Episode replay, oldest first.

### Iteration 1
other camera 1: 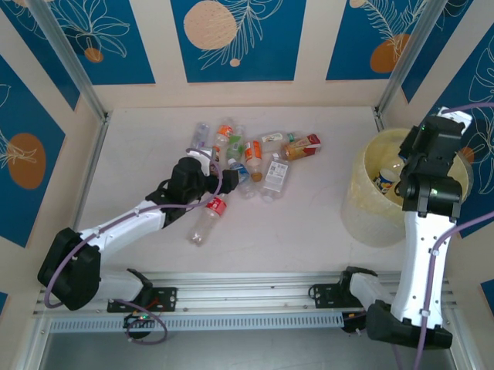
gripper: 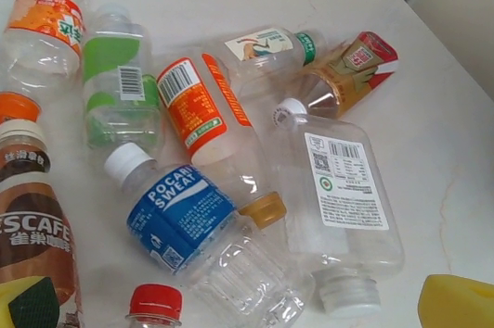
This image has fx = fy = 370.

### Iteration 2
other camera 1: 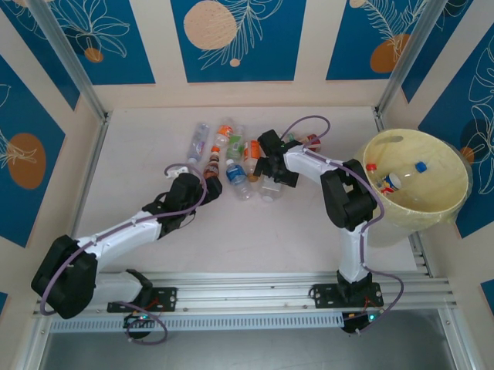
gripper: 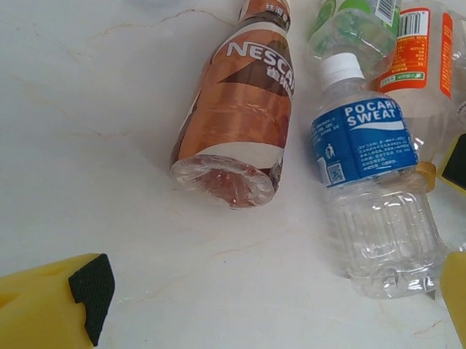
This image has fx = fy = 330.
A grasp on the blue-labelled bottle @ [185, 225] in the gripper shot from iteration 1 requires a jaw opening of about 58 mm.
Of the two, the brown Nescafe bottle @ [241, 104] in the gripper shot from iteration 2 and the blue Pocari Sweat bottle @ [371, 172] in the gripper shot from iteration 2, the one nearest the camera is the brown Nescafe bottle.
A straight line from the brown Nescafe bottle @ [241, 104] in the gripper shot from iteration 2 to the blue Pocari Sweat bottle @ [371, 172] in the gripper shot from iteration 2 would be 96 mm long.
